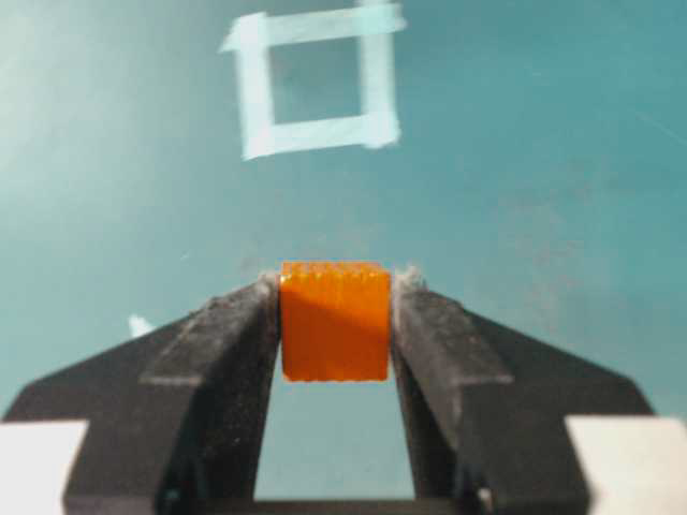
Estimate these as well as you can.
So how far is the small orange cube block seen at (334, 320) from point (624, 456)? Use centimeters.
7 cm
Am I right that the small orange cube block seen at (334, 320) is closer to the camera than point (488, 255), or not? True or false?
true
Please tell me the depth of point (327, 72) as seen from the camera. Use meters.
0.31 m
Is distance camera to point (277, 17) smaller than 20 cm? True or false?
false
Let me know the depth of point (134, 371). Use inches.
4 in
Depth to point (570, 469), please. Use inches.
3 in
